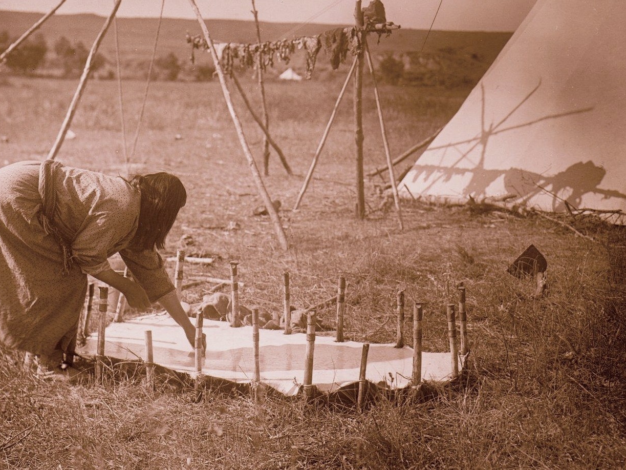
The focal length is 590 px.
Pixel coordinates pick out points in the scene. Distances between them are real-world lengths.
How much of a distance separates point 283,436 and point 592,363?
1.38m

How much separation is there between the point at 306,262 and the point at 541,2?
3619 millimetres

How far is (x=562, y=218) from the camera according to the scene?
4.93m

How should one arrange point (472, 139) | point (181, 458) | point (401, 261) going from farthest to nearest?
point (472, 139) > point (401, 261) > point (181, 458)

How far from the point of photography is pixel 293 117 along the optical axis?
1408 centimetres

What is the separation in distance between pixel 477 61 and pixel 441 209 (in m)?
6.16

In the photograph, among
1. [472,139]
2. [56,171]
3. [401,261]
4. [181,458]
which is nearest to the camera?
[181,458]

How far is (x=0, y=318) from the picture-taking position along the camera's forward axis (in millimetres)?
2581

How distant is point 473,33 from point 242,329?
3633 millimetres

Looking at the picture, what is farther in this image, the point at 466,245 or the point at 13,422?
the point at 466,245

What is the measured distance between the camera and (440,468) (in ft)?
6.70

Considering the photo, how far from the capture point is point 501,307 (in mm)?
3266

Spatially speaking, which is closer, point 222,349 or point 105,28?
point 222,349

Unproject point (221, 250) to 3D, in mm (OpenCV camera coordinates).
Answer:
(-760, 128, 4916)

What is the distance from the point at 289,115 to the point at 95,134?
451 centimetres

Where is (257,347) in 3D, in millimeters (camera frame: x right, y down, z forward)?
(-229, 460, 2425)

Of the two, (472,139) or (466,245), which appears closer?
(466,245)

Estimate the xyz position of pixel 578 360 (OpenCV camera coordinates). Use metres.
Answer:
(1.15, 0.54, 2.60)

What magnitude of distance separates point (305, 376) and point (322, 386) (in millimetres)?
143

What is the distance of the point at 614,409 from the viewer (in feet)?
7.56

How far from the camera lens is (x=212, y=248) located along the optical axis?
4.99 m

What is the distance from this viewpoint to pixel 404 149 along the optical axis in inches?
378

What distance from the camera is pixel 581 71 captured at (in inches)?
199
